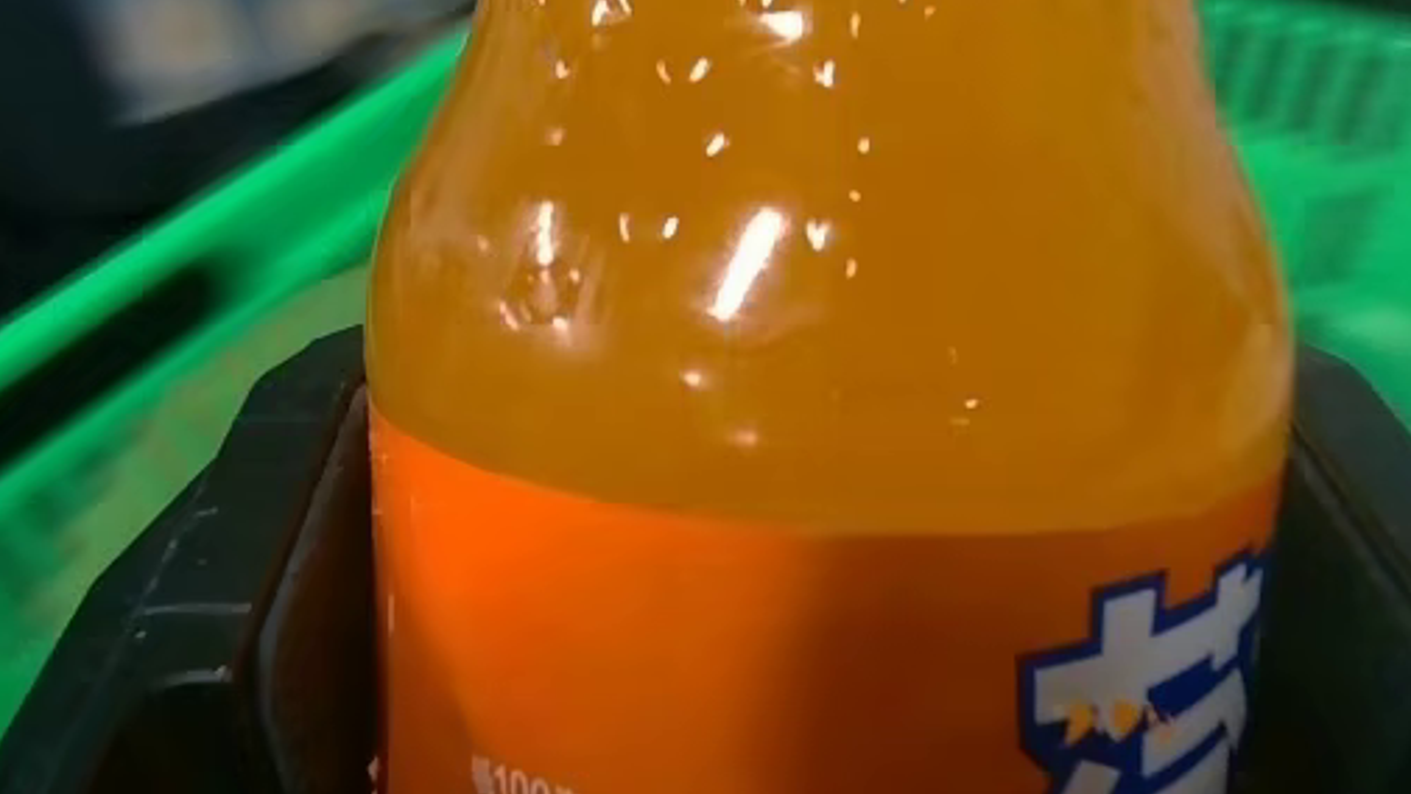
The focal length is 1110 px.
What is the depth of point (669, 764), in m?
0.058
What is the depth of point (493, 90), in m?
0.067
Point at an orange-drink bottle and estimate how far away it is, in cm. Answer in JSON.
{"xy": [834, 253], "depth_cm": 5.9}
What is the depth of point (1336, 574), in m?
0.066
